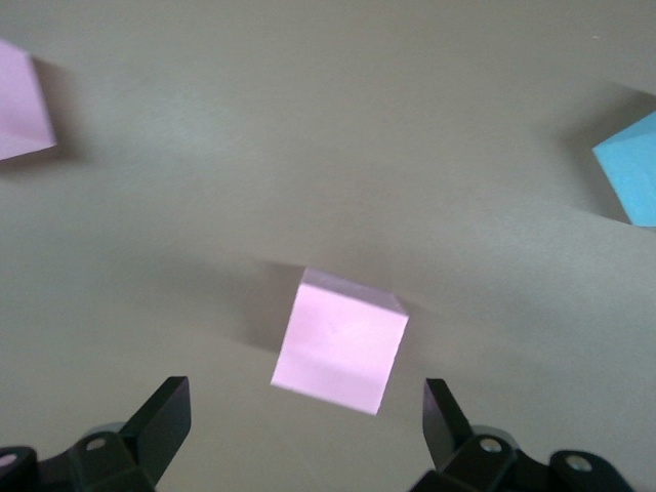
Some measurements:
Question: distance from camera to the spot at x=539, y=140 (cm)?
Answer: Looks like 26.4 centimeters.

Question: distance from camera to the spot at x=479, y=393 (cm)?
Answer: Looks like 28.3 centimeters.

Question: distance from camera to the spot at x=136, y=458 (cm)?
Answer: Looks like 10.9 centimeters.

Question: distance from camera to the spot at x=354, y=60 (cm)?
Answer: Looks like 26.1 centimeters.

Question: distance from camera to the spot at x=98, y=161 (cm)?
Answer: Looks like 27.0 centimeters.

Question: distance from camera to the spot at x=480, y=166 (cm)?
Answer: Looks like 26.7 centimeters.

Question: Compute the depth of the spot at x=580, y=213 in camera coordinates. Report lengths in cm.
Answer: Close to 26.9 centimeters.

